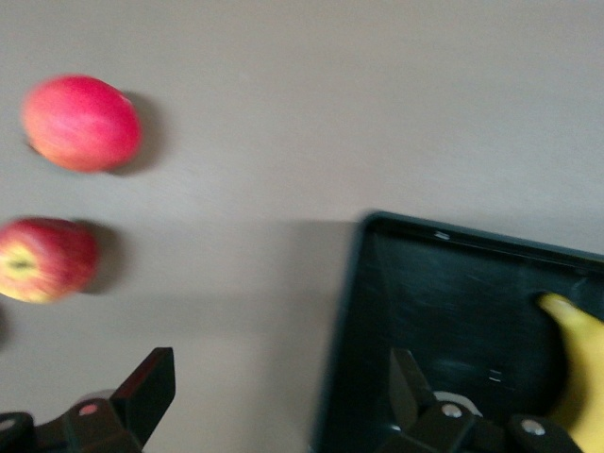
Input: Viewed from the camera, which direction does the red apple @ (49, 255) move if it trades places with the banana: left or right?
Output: right
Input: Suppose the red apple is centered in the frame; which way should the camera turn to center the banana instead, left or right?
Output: right
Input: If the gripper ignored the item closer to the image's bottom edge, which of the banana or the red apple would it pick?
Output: the red apple
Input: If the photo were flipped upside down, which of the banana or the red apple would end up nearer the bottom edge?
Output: the red apple
